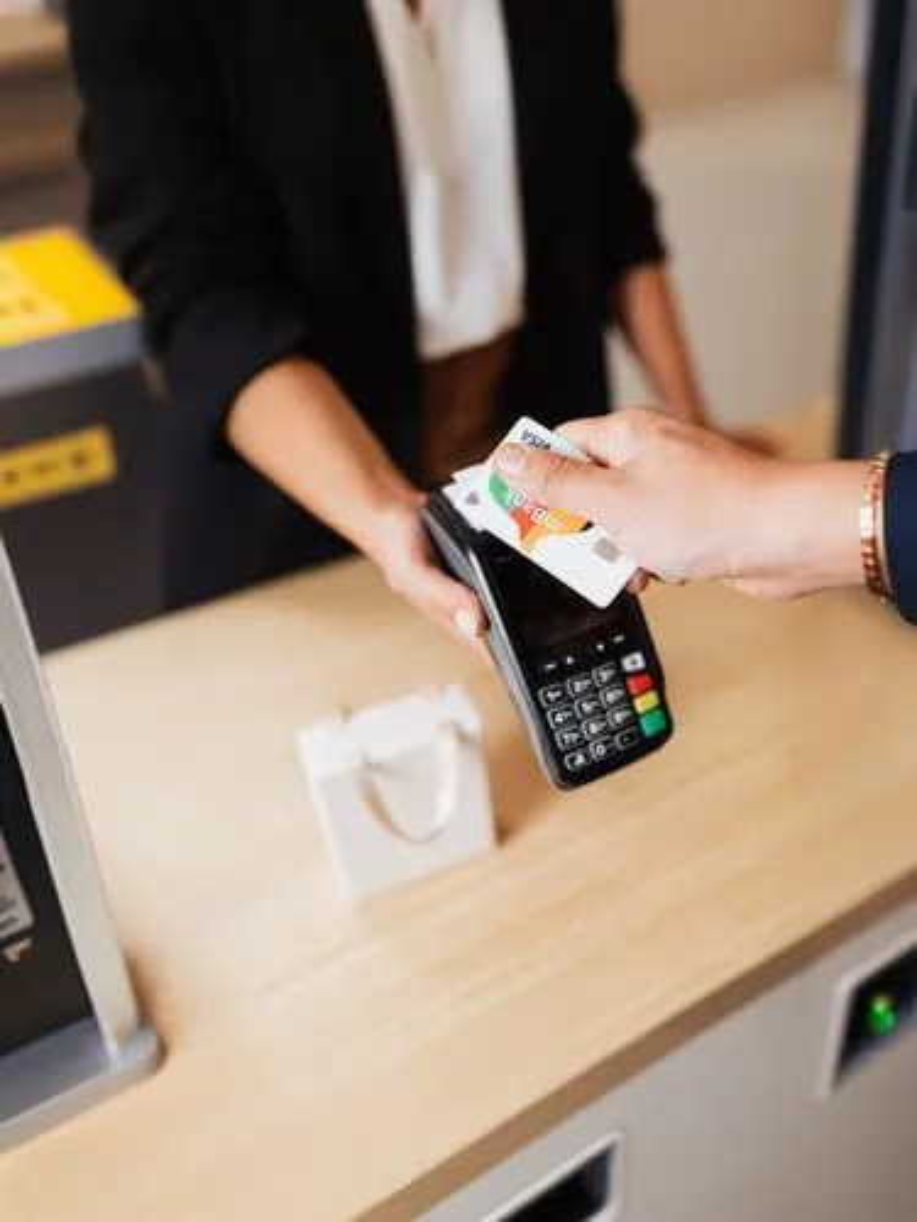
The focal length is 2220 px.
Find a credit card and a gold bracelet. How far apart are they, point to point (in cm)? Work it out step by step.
Credit card: pixel (546, 524), depth ≈ 98.3 cm
Gold bracelet: pixel (874, 529), depth ≈ 98.3 cm
Gap across the image ≈ 14.5 cm
Depth gap = 98.3 − 98.3 = 0.0 cm
Straight-line distance = √(gap across the image² + depth gap²) = √(14.5² + 0.0²) = 14.5 cm
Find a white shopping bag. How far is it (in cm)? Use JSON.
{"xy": [399, 790], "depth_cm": 103.9}
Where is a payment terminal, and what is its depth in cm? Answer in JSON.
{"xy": [561, 656], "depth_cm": 102.2}
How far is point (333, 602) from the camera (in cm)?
126.8
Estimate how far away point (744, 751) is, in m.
1.130
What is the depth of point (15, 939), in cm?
95.5
